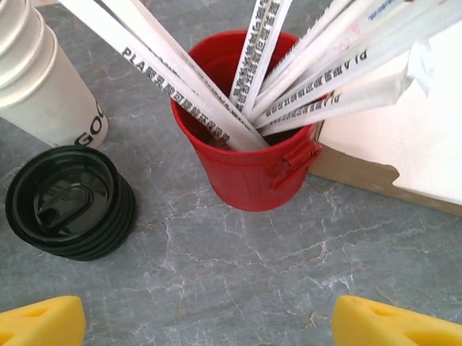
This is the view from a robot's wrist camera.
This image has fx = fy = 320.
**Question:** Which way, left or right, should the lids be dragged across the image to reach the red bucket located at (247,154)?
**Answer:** right

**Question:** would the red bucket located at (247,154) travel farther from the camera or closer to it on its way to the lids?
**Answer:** farther

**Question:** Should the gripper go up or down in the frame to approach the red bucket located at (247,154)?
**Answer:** up

